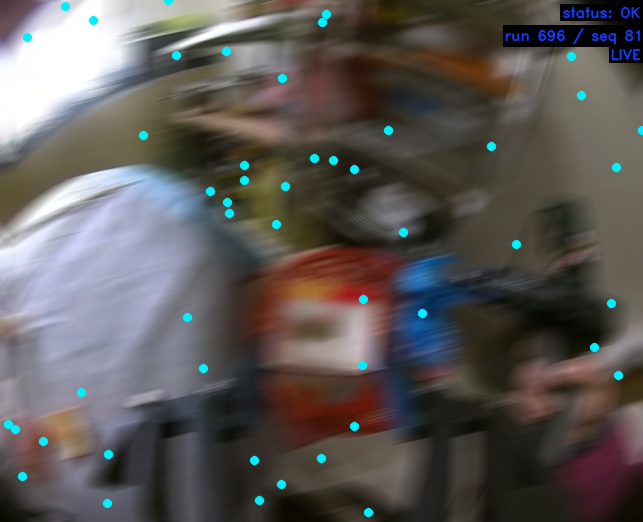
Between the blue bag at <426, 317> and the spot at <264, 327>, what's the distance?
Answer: approximately 0.17 m
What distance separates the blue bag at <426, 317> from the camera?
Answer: approximately 0.21 m
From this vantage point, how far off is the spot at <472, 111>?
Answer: approximately 0.38 m
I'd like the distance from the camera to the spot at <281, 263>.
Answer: approximately 0.51 m
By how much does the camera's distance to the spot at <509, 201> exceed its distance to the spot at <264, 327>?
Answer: approximately 0.32 m
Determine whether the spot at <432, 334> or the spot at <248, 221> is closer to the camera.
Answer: the spot at <432, 334>
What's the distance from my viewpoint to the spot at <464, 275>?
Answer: approximately 0.19 m
